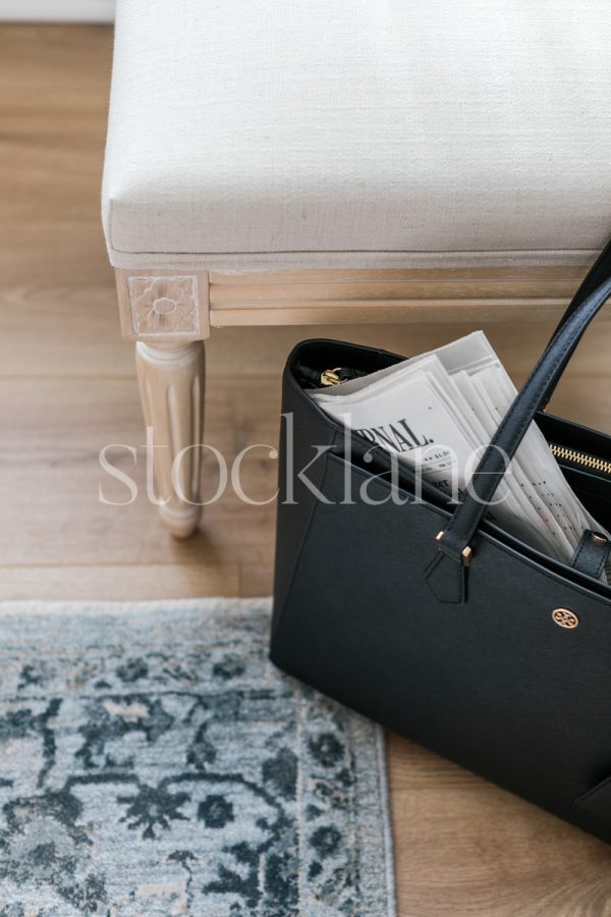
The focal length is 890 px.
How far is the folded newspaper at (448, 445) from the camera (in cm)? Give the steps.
Opposite edges: (431, 351), (564, 564)
True size ≈ 15.5 cm
Size in pixels = sqrt((564 - 431)^2 + (564 - 351)^2) = 251 px
Distance from the camera = focal length * true size / size in pixels = 890 * 15.5 / 251 = 55.0 cm
